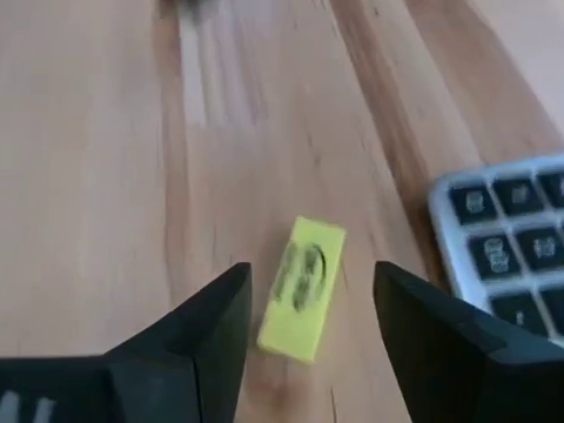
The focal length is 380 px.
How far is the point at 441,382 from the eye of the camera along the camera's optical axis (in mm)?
70

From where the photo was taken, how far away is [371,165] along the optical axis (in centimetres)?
16.9

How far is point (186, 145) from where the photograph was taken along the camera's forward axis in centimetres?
17.2

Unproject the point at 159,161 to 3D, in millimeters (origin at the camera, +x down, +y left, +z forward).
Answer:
(-22, 54, 168)

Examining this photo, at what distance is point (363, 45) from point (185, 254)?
0.484 feet

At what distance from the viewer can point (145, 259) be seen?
0.480ft

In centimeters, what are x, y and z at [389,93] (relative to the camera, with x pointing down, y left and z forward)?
(-5.9, -5.4, 19.0)

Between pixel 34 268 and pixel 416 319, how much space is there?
13.8 cm

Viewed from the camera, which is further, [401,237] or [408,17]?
[408,17]

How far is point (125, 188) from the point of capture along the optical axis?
0.528ft

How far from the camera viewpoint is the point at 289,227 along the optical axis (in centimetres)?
15.4

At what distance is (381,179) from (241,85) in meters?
0.084

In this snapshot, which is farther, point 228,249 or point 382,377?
point 228,249

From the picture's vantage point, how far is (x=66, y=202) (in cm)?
15.7

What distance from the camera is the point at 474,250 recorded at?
138mm

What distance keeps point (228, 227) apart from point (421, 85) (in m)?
0.123

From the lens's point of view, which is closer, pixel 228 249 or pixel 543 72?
pixel 228 249

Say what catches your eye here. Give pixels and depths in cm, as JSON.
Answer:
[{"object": "small yellow eraser", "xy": [301, 286], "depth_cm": 13.6}]
